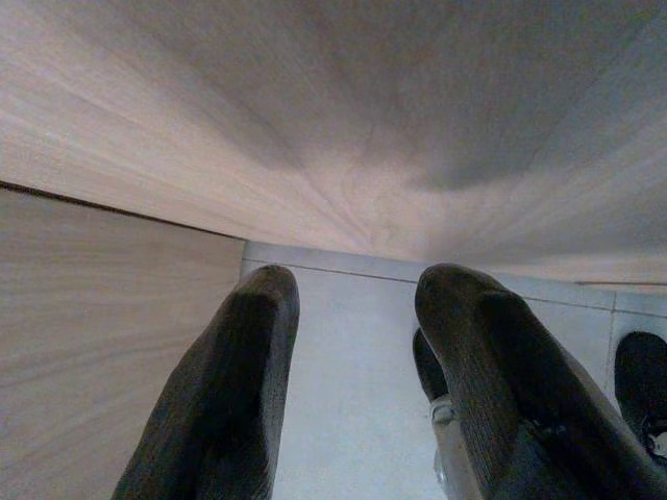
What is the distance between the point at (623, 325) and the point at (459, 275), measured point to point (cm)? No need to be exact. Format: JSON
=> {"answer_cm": 66}
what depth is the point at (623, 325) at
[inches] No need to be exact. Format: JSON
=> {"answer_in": 24}
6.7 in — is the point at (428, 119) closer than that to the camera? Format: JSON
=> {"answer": true}
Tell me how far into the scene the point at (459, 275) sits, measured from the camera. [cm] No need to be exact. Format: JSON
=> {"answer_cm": 9}
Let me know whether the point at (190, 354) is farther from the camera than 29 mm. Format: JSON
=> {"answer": true}
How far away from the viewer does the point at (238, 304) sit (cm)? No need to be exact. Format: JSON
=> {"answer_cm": 8}
